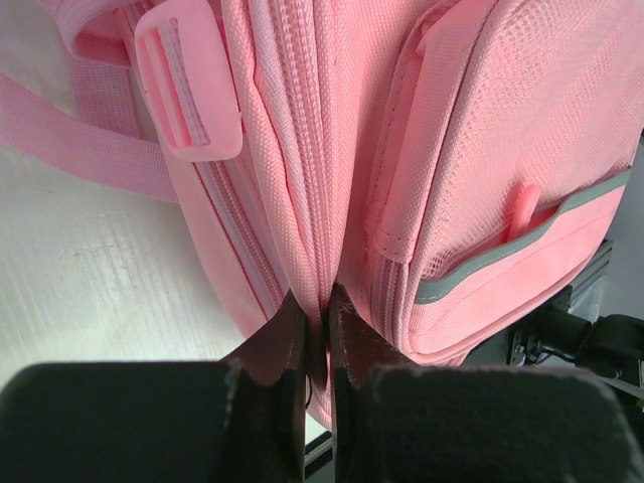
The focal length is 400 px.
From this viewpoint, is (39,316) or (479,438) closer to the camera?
(479,438)

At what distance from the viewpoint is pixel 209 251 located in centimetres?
16.0

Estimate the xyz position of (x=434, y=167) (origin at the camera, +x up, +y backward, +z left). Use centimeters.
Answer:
(3.0, -13.8, -3.9)

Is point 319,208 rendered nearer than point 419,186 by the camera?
Yes

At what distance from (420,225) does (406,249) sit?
10mm

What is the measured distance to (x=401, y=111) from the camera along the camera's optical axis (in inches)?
5.76

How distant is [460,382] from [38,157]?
0.21m

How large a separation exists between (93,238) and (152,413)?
0.20 metres

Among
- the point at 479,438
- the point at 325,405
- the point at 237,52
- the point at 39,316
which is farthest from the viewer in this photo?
the point at 39,316

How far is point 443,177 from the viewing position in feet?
0.46

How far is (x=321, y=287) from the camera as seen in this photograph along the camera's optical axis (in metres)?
0.12

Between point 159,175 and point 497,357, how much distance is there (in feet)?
1.74

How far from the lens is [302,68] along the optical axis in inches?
3.95

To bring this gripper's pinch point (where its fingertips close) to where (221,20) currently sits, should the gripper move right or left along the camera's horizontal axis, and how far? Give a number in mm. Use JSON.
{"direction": "left", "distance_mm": 25}

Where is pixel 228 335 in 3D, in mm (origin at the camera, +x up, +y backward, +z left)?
(-57, -274, 65)

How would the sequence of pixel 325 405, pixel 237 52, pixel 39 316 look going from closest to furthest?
pixel 237 52 → pixel 325 405 → pixel 39 316

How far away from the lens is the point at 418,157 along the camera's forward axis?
140 mm

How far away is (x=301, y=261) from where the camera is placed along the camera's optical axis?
0.12m

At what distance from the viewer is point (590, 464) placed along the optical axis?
0.095 feet

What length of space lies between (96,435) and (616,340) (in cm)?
66.7

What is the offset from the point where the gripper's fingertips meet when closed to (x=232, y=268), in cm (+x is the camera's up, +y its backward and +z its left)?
(1.2, -0.4, 3.3)

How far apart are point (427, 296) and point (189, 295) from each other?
15.0cm

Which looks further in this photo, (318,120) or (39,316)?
(39,316)

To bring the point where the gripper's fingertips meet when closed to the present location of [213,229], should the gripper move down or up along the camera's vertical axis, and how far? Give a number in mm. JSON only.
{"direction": "up", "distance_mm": 26}

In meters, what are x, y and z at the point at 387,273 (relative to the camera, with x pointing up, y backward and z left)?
(-0.008, -0.153, -0.025)

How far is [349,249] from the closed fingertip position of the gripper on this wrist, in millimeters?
23

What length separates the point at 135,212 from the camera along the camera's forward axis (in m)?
0.21
